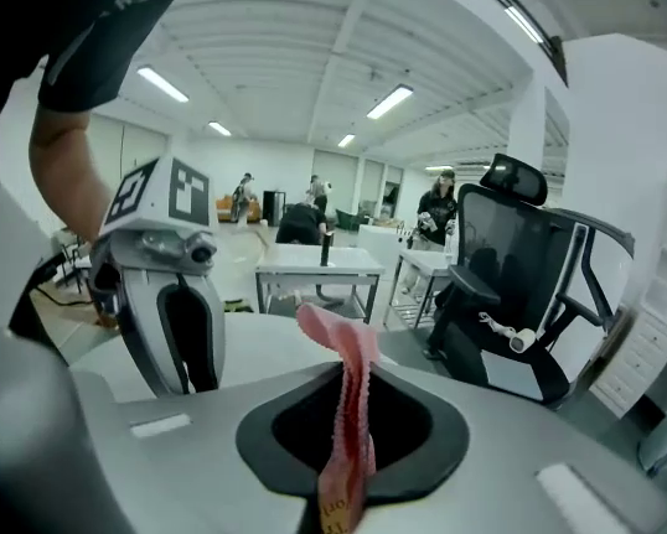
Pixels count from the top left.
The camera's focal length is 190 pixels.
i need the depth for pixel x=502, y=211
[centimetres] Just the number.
65
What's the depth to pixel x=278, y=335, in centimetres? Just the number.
26
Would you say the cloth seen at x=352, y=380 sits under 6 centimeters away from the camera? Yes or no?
no
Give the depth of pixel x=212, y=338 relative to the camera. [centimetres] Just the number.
15
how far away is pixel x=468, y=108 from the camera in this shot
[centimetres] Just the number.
179
